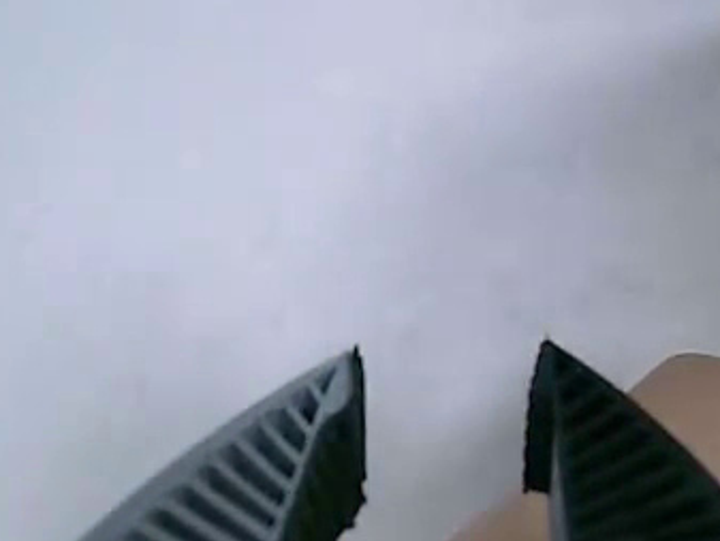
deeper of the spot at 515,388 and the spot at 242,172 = spot at 242,172
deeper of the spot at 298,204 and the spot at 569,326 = spot at 298,204
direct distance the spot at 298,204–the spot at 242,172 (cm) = 2.2
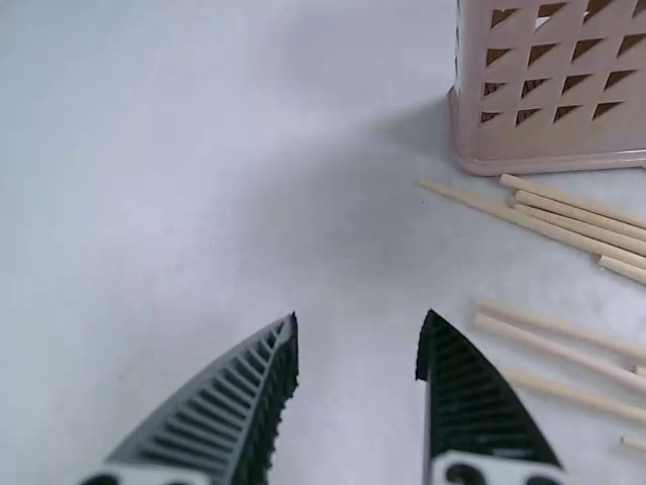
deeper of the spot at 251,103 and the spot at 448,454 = spot at 251,103
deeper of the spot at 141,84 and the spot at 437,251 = spot at 141,84
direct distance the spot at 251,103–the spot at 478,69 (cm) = 14.6
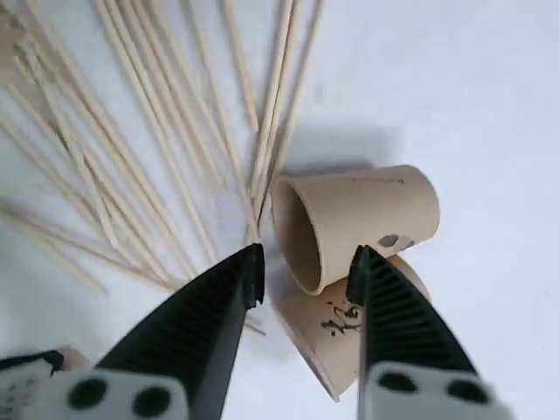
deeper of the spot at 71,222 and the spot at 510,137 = spot at 510,137
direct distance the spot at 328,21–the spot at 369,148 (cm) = 8.6
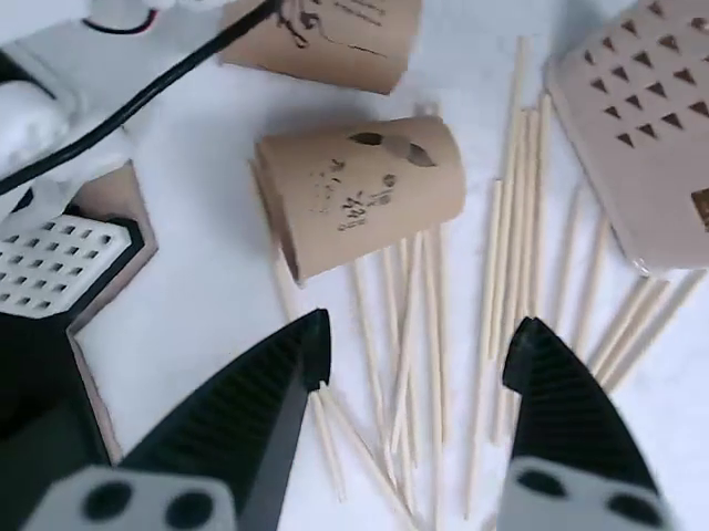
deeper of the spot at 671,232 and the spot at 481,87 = spot at 481,87
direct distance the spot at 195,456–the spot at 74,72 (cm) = 24.9
